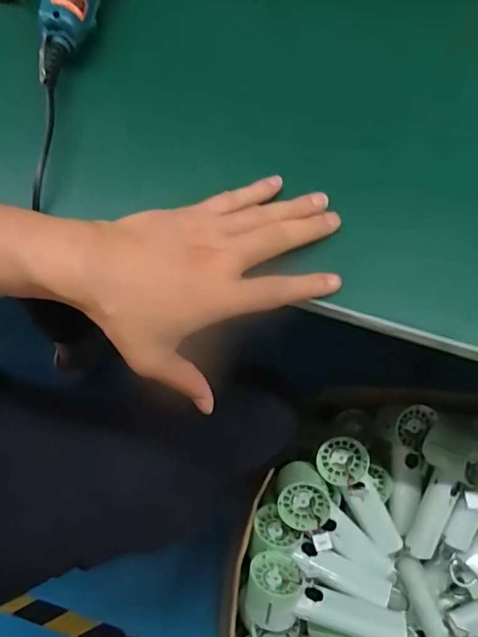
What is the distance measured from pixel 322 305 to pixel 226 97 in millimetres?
310

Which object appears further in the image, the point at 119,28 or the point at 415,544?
the point at 415,544

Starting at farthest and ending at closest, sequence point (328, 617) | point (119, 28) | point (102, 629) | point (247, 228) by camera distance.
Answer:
1. point (102, 629)
2. point (328, 617)
3. point (119, 28)
4. point (247, 228)

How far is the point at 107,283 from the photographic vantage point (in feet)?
0.96

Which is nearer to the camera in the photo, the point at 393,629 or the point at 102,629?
the point at 393,629

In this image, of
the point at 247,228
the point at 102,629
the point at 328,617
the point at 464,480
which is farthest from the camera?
the point at 102,629

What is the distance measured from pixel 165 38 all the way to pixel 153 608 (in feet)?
3.37

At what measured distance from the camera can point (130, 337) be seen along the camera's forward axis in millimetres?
301

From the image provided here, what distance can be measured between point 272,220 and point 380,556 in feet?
1.61

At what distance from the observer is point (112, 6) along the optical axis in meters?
0.45

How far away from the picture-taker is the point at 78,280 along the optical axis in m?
0.29

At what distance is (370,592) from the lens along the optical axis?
1.815 feet

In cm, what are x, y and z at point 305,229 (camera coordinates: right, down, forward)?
(4.5, -6.1, 34.4)

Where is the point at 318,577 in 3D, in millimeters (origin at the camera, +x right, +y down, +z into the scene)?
(95, 321, 561)

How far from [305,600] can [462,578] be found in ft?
0.83

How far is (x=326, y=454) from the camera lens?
604 mm

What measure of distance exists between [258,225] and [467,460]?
1.469 ft

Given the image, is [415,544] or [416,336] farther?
[415,544]

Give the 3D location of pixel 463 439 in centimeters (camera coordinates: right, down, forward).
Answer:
(28.0, 15.8, 61.2)

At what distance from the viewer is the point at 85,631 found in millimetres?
907

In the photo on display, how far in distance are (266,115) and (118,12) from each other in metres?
0.18

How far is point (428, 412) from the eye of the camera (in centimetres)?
64.0

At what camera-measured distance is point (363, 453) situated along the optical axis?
0.60 m
